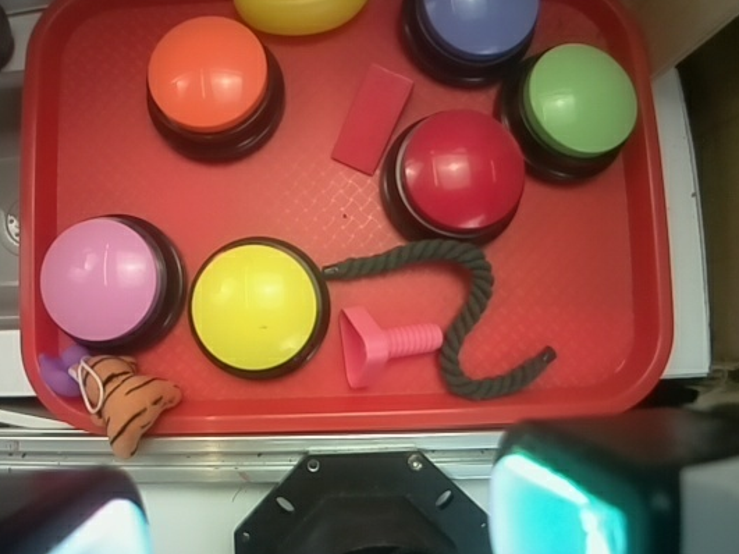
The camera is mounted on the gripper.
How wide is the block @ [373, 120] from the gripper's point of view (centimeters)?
3.0 cm

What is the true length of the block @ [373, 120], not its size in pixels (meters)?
0.062 m

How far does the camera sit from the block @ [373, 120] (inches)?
11.2 in

